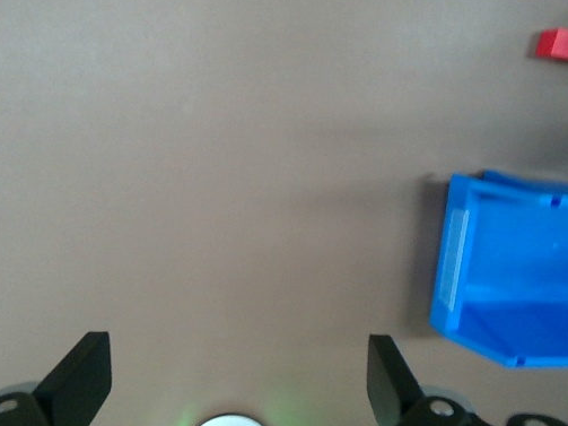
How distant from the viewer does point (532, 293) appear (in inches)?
29.17

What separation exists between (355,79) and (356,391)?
519mm

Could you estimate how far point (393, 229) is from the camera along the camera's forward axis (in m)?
0.687

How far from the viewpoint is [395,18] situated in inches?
23.54

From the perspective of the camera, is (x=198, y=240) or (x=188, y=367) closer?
(x=198, y=240)

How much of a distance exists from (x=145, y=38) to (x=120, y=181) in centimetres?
20.2

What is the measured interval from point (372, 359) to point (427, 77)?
22.15 inches

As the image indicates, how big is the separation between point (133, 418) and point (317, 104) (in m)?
0.602

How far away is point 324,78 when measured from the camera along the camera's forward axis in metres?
0.613

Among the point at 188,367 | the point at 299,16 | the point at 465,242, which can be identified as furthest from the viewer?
the point at 188,367

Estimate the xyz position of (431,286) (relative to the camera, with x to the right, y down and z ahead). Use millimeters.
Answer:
(239, 118, 721)

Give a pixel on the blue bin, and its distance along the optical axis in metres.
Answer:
[468, 260], 0.639 metres

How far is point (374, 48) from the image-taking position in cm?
60.7

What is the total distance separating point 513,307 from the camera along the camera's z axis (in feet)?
2.394

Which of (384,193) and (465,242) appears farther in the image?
(384,193)

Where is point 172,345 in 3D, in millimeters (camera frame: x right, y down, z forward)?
(-182, 214, 710)

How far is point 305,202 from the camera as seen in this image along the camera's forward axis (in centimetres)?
66.2

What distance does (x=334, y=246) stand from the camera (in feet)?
2.251
